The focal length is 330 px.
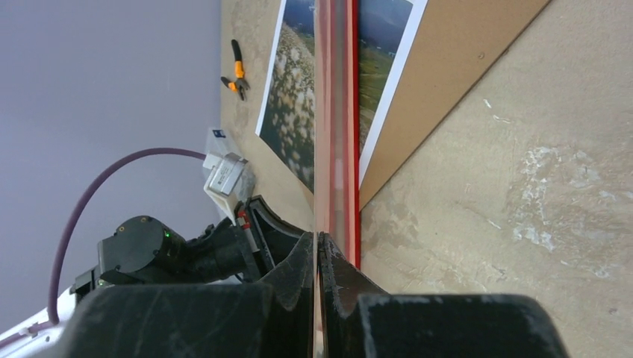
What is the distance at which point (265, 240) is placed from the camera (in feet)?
1.211

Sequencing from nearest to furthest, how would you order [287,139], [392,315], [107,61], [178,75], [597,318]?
[392,315] → [597,318] → [287,139] → [107,61] → [178,75]

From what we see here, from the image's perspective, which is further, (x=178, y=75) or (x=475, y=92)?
(x=178, y=75)

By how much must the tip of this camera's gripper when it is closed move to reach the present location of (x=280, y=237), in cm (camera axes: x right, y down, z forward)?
(-4.7, 3.6, 22.8)

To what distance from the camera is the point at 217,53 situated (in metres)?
0.788

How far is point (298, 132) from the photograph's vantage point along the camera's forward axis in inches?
19.59

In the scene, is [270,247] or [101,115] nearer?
[270,247]

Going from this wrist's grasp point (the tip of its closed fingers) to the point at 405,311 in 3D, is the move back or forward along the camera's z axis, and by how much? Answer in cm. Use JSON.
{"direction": "back", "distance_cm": 11.6}

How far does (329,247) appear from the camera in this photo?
117 millimetres

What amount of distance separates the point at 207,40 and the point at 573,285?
819mm

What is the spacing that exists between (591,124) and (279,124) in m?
0.423

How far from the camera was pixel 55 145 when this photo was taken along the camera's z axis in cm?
64.3

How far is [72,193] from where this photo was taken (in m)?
0.674

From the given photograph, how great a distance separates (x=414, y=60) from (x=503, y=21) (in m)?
0.085

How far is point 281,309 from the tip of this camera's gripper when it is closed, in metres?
0.108

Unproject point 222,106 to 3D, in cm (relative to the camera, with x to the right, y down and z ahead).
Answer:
(-24.7, -19.0, 79.5)

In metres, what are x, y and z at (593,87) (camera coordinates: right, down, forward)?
(0.175, -0.062, 0.207)

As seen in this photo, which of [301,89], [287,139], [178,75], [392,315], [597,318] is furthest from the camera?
[178,75]

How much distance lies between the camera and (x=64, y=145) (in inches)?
25.65

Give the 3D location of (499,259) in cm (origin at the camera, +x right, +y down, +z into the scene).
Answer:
(14.5, 6.2, 26.4)

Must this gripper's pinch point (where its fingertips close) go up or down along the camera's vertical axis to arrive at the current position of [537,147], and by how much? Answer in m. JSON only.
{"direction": "up", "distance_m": 0.053}

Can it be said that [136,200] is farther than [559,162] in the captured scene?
Yes

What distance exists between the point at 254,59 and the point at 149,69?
269 millimetres

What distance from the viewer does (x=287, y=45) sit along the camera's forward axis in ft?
1.676

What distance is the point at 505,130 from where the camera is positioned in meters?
0.253

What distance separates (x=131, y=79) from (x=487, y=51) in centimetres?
71.1

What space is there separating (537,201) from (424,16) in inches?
7.59
